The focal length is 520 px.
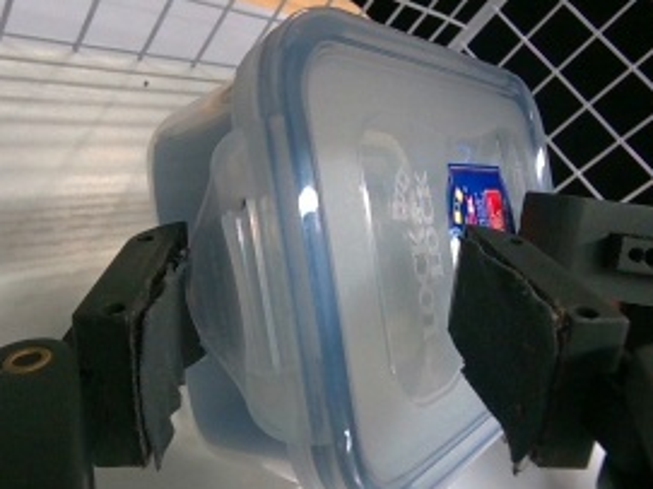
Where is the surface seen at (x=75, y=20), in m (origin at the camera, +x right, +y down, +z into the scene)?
(-0.094, -0.084, 0.186)

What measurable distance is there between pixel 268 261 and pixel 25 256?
0.076 meters

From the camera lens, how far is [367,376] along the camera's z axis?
8.1cm

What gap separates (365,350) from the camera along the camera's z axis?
0.267 feet

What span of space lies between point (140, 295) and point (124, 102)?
0.122m

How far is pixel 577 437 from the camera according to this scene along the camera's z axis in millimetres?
74

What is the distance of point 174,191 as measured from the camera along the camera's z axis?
0.100 m

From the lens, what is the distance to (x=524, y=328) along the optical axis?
0.078m

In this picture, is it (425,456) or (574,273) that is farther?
(574,273)

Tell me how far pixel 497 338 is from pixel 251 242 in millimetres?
42

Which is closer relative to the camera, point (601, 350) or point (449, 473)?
point (601, 350)

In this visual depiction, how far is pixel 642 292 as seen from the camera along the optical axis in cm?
13.4

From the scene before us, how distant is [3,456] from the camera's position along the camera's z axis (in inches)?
1.86

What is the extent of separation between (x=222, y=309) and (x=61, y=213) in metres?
0.072

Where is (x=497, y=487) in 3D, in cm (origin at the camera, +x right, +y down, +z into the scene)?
(6.2, 8.9, 19.7)

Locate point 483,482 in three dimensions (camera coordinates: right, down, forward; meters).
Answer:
(0.056, 0.086, 0.194)

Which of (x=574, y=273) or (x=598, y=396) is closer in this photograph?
(x=598, y=396)

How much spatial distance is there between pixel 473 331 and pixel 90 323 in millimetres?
62

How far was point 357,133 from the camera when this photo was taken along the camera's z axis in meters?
0.089

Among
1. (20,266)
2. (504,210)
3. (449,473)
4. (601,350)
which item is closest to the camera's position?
(601,350)

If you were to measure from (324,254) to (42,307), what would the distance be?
2.97 inches

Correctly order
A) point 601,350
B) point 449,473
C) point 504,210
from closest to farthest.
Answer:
point 601,350
point 449,473
point 504,210

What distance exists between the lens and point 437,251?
0.334 feet
